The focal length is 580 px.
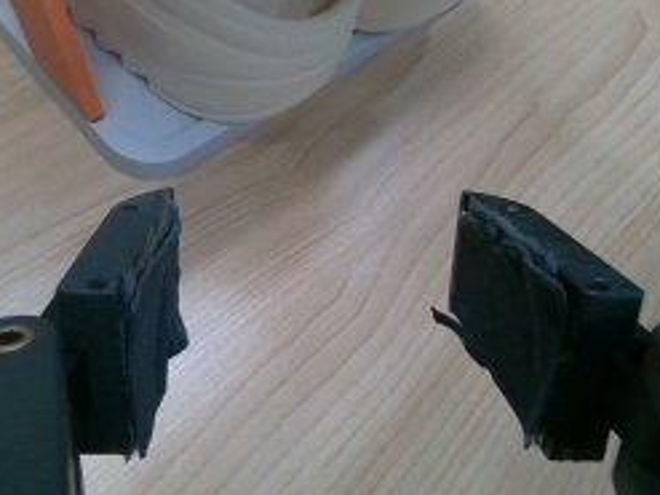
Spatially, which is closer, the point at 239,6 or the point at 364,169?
the point at 239,6

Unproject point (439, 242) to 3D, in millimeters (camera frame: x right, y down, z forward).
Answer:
(45, -3, 254)

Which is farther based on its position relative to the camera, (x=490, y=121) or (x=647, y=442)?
(x=490, y=121)

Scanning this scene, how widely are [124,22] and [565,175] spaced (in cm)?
21.6

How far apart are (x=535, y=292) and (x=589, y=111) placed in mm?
278

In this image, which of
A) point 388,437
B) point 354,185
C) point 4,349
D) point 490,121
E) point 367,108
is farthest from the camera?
point 490,121

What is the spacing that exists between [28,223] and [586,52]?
1.037 ft

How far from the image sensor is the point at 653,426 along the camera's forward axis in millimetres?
74

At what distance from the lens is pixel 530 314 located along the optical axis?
8.6 cm

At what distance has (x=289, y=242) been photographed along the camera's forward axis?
0.23 m

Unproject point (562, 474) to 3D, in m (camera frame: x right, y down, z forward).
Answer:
(0.083, 0.082, 0.225)

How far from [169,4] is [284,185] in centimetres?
8.4

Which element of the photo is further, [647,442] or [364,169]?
[364,169]

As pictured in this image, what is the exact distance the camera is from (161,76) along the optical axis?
215 mm

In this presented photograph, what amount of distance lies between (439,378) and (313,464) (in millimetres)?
59

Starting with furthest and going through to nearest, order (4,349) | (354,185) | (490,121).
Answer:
(490,121) > (354,185) > (4,349)

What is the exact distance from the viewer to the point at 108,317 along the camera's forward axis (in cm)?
7.0

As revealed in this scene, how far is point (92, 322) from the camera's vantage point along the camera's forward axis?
0.229 ft

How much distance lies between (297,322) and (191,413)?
51 mm

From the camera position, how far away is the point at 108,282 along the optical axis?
0.234 ft

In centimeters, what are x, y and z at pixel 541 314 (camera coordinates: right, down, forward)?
(2.8, 0.9, 8.3)

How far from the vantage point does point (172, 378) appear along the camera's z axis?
19.1 centimetres

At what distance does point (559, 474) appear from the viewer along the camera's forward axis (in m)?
0.22
